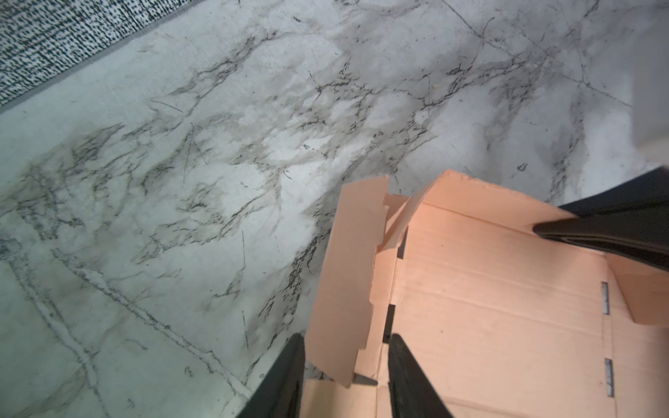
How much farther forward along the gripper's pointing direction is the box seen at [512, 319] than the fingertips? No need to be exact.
39 mm

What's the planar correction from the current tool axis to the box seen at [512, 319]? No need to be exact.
Right 105 mm; down 31 mm

